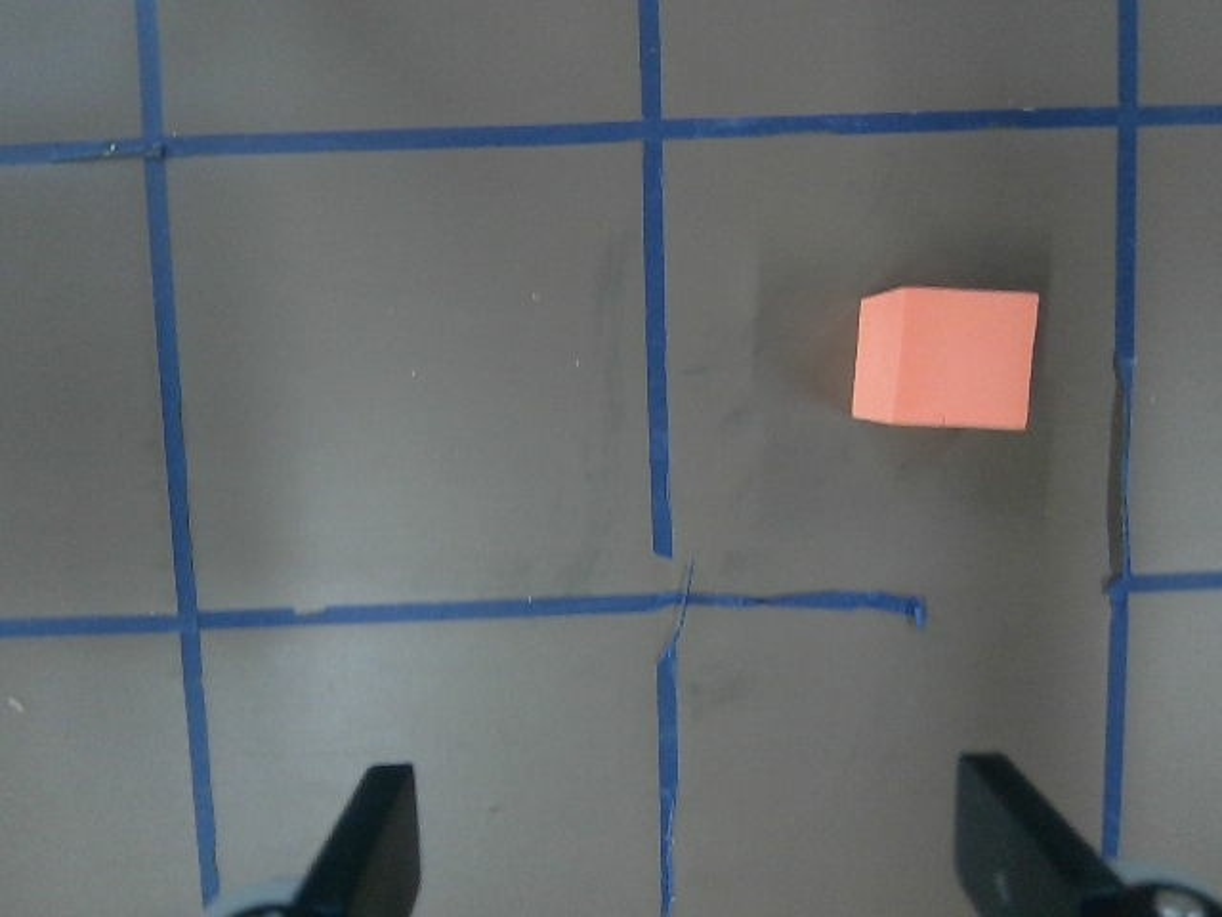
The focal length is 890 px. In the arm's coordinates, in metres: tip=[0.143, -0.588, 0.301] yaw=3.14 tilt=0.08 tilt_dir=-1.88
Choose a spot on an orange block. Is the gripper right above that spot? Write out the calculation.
Orange block: at (944, 354)
Going straight down, the gripper lands at: (629, 561)
Offset right in the image ≈ 0.137 m
Offset up in the image ≈ 0.095 m
Image right, in the arm's axes = (cos(yaw), sin(yaw)) = (cos(3.14), sin(3.14)) = (-1.000, 0.002)
Image up, in the arm's axes = (-sin(yaw), cos(yaw)) = (-0.002, -1.000)
Move = offset right · image right + offset up · image up = 0.137 · (-1.000, 0.002) + 0.095 · (-0.002, -1.000) = (-0.137, -0.095) m
New position = tip + move = (0.143, -0.588) + (-0.137, -0.095) = (0.006, -0.683) m
Length of the move = √((-0.137)² + (-0.095)²) = 0.167 m
Lined up (within 0.02 m)? 0.167 ≥ 0.02, so no
